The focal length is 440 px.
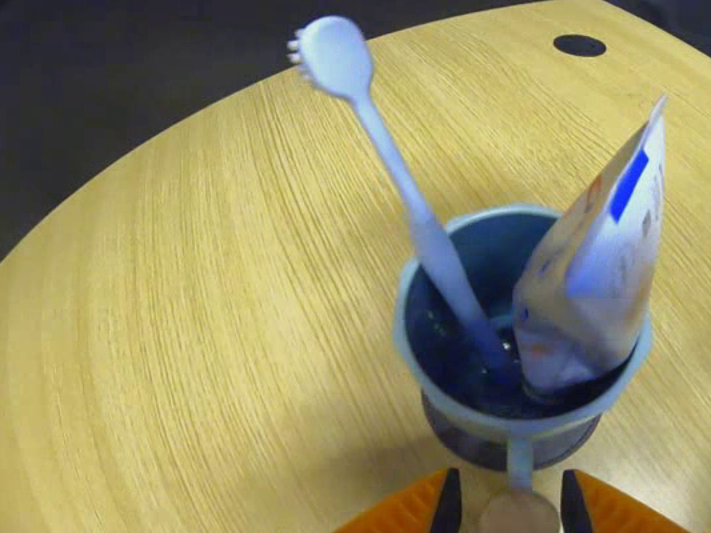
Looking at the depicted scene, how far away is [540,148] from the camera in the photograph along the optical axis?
27.3 centimetres

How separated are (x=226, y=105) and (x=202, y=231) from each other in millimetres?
191

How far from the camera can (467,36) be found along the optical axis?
1.214 feet

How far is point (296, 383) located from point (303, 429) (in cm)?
3.1

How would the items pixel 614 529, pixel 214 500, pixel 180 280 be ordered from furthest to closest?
pixel 180 280 > pixel 214 500 > pixel 614 529

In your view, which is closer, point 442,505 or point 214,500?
point 442,505

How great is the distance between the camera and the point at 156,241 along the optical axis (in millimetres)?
343

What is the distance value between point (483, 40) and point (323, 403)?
0.394 m

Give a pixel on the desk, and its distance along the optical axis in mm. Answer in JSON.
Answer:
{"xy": [191, 315], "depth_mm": 291}

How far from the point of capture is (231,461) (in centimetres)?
23.2

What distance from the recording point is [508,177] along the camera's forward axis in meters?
0.267

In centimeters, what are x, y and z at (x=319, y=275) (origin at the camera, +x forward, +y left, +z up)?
(27.1, 2.3, -0.6)

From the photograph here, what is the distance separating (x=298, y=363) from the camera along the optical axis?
24.7 centimetres

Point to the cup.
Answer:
[511, 395]

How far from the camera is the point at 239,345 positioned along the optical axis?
0.872 feet

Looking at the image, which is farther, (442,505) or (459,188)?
(459,188)

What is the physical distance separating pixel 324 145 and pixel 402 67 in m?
0.123

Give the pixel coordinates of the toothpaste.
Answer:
(598, 255)

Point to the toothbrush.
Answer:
[398,175]

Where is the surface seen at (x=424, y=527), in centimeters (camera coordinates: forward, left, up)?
(9.4, -1.2, -7.9)

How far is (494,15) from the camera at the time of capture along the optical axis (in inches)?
15.18
